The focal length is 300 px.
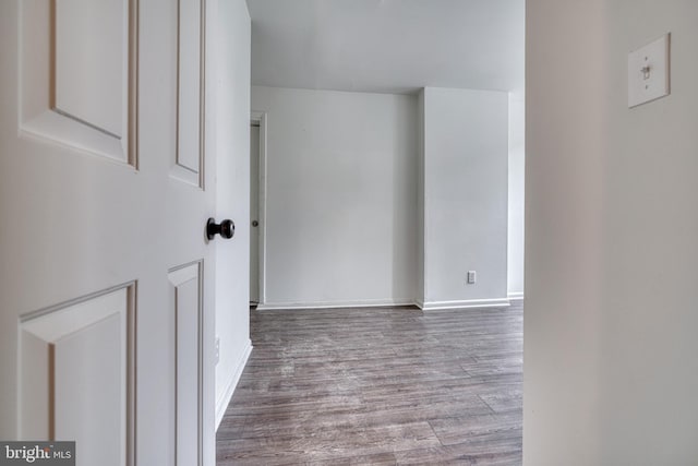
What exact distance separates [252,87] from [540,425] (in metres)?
3.39

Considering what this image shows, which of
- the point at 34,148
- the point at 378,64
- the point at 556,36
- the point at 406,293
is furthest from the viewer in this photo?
the point at 406,293

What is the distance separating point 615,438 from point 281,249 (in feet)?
9.39

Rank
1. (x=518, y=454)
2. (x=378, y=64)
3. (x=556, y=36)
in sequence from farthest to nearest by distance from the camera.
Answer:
1. (x=378, y=64)
2. (x=518, y=454)
3. (x=556, y=36)

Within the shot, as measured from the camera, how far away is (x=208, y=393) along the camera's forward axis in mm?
847

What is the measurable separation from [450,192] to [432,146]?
530mm

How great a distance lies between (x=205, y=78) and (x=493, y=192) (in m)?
3.19

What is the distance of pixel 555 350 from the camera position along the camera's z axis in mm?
838

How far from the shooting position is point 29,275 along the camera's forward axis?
1.03ft

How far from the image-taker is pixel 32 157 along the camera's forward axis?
31 cm

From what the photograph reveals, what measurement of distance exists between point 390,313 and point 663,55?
276 centimetres

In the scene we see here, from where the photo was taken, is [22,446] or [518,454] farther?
[518,454]

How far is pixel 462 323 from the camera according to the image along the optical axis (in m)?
2.79

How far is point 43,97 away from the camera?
33 cm

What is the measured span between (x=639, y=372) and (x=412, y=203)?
9.35 feet

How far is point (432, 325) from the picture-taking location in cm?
274

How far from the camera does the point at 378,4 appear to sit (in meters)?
1.94

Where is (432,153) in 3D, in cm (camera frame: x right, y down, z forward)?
(89, -85, 321)

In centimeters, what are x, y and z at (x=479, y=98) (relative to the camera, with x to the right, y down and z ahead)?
(142, -146, 329)

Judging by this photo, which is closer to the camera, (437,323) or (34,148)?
(34,148)

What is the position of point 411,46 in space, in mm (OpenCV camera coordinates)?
(506, -1503, 2426)

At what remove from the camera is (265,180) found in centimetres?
314

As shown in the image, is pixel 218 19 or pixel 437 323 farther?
pixel 437 323
